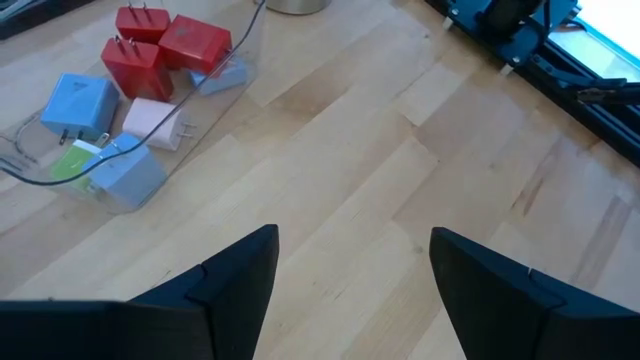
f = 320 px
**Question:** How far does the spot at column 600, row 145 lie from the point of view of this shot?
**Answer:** 433 mm

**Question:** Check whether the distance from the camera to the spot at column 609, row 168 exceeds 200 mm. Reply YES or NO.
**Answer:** YES

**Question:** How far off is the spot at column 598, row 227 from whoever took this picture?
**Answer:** 383 mm

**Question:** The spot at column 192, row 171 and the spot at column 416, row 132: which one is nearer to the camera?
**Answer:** the spot at column 192, row 171

